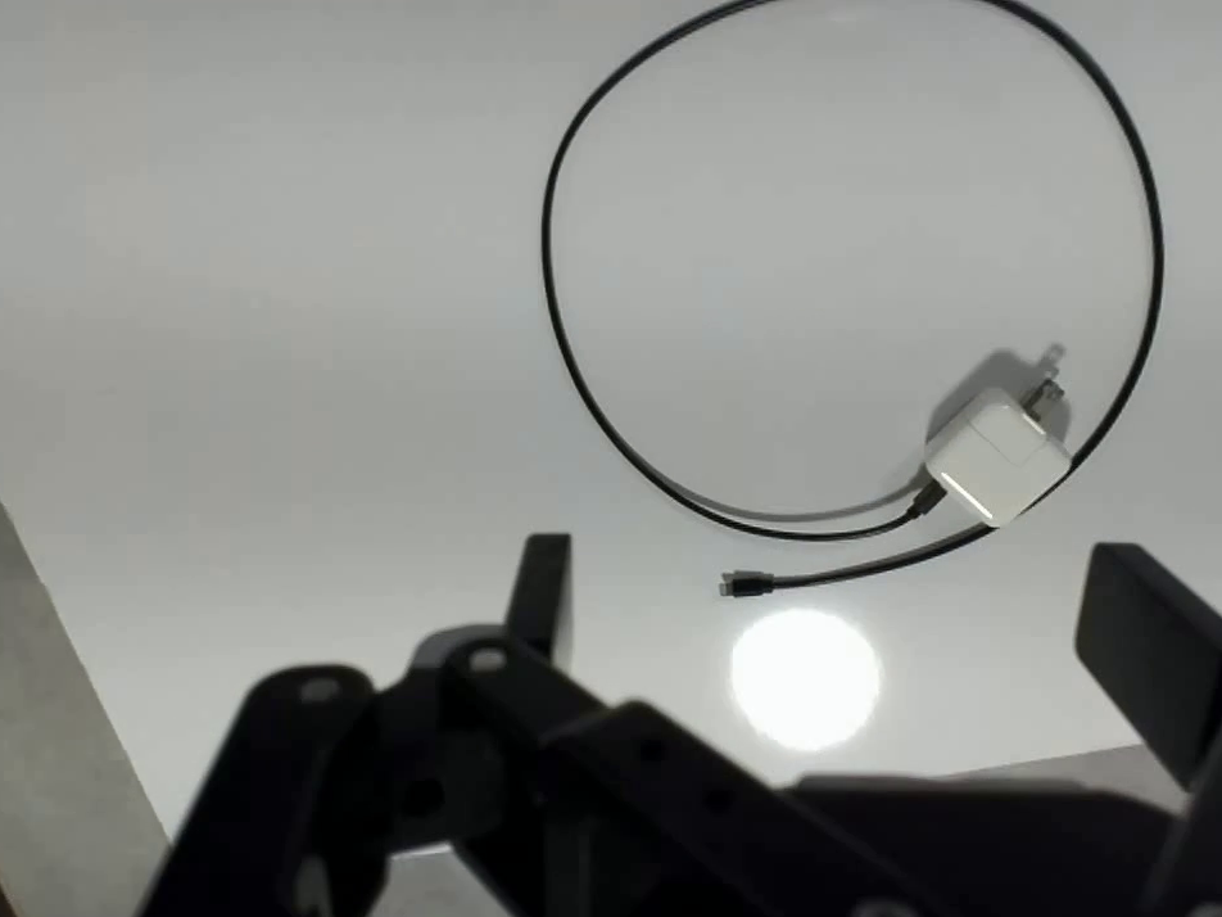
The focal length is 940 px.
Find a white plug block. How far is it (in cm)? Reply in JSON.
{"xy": [1000, 460], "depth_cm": 40.4}
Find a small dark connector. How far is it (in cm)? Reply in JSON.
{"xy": [743, 582], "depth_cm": 47.0}
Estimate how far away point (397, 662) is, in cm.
53.9
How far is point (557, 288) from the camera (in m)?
0.45
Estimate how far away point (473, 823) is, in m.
0.12
